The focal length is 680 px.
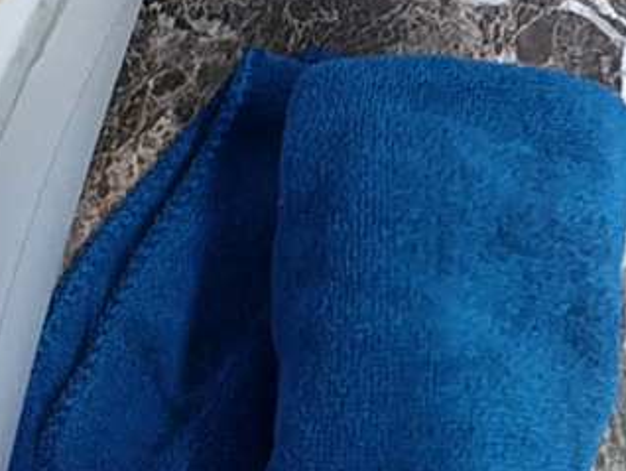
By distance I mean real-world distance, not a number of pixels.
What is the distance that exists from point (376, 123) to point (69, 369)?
0.334ft

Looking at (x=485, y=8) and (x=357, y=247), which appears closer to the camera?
(x=357, y=247)

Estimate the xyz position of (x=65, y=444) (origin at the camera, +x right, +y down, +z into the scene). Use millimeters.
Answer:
(-60, 49, 150)

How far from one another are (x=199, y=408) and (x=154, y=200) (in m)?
0.06

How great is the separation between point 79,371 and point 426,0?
0.477ft

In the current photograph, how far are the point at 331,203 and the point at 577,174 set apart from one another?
47 millimetres

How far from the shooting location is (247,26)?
7.92 inches

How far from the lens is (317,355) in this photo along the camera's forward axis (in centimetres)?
11.3

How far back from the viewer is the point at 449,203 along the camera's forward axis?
0.12m

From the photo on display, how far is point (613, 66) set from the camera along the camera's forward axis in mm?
184

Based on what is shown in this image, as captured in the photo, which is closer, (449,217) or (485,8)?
(449,217)

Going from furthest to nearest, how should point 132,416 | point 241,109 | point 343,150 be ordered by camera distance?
point 241,109, point 132,416, point 343,150

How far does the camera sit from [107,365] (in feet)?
0.51

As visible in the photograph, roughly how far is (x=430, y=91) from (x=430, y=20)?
79mm

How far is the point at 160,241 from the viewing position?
166 millimetres

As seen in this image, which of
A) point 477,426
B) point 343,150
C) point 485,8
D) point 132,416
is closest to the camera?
point 477,426

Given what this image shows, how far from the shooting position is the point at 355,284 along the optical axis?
11.3 cm

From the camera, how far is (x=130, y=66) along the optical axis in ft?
0.66

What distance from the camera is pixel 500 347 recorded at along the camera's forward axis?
109 millimetres

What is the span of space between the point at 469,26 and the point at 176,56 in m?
0.09

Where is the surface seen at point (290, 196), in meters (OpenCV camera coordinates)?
(-0.004, -0.008, 0.129)

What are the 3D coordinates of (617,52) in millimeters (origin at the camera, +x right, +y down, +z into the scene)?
(92, -56, 186)

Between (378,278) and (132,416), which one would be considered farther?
(132,416)
